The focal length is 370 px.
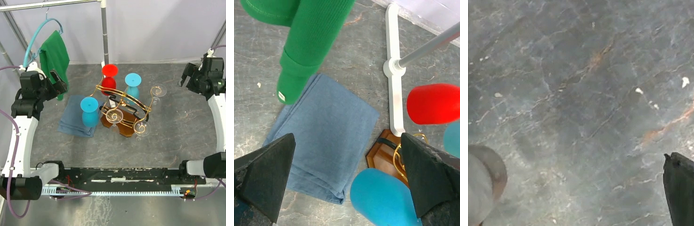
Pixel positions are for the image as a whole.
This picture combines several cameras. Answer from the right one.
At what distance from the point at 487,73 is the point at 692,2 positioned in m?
0.234

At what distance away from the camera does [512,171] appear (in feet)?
1.396

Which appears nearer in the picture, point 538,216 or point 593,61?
point 593,61

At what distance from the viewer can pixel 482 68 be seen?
1.387ft

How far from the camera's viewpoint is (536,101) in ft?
1.355

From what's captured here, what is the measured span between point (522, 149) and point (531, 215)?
3.09 inches

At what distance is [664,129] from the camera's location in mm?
388

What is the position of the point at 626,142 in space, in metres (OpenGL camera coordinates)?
(0.048, -0.032, -0.397)

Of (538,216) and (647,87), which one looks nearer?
(647,87)

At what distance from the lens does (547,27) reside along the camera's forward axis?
0.404 metres

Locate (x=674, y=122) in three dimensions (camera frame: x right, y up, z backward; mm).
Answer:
(97, -10, -386)

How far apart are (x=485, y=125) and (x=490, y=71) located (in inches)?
2.53

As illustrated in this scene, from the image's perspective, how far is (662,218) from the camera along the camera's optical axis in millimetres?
396

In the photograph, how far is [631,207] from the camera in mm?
402

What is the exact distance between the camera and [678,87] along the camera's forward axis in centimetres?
38.2

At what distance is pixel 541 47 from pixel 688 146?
19.1 centimetres

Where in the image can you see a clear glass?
[476, 189]
